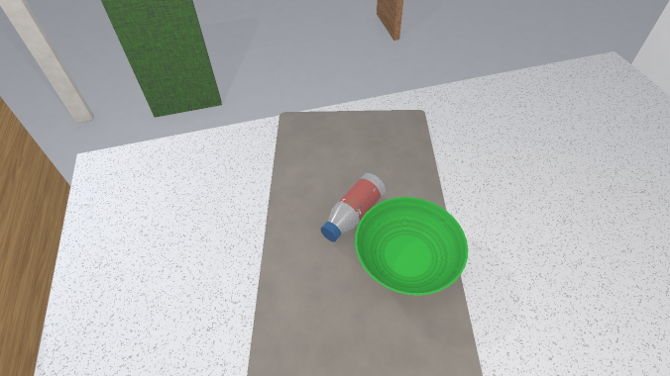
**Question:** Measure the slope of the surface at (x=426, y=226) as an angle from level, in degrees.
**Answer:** About 40 deg.

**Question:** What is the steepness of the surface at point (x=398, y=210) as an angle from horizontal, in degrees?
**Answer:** About 53 deg.

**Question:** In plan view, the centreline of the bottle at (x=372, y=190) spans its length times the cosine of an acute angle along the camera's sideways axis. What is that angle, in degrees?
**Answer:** About 52 deg.

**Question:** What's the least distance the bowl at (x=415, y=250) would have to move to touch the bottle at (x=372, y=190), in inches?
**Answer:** About 0.5 inches.

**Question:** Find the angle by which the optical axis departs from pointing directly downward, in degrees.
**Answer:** About 38 deg.

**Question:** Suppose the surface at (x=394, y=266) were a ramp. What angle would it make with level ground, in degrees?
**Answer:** About 1 deg.

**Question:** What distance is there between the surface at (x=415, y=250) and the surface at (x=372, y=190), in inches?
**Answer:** About 4.5 inches.

